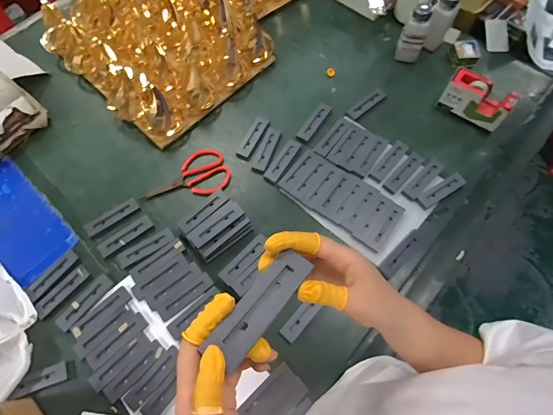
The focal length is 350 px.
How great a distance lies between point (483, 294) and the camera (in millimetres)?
1348

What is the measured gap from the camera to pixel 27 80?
2.704 ft

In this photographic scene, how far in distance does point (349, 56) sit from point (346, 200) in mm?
387

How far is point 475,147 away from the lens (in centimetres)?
75.0

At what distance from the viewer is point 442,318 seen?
1323 mm

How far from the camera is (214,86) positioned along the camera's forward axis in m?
0.793

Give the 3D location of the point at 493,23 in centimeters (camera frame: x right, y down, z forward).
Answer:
(52.3, -44.5, 84.1)

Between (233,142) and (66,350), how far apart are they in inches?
19.65

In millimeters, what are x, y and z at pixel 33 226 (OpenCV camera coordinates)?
(-477, 37, 681)

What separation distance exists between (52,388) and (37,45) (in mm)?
795

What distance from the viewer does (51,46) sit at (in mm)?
847

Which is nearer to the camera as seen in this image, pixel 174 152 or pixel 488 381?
pixel 488 381

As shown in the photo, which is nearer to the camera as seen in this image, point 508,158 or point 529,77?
point 508,158

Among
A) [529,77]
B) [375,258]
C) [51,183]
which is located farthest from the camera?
[529,77]

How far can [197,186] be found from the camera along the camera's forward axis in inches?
28.52

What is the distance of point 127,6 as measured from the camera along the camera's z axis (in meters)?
0.841

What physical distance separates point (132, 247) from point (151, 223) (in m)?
0.057

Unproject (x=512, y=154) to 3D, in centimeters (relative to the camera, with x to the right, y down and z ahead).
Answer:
(49.6, -11.2, 73.4)

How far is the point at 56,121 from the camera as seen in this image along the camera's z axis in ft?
2.588

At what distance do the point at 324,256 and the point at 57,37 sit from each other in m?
0.896

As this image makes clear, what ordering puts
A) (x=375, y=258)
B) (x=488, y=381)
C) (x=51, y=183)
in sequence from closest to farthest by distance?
(x=488, y=381), (x=375, y=258), (x=51, y=183)

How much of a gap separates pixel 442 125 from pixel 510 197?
92.4 cm

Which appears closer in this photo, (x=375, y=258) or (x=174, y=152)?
(x=375, y=258)
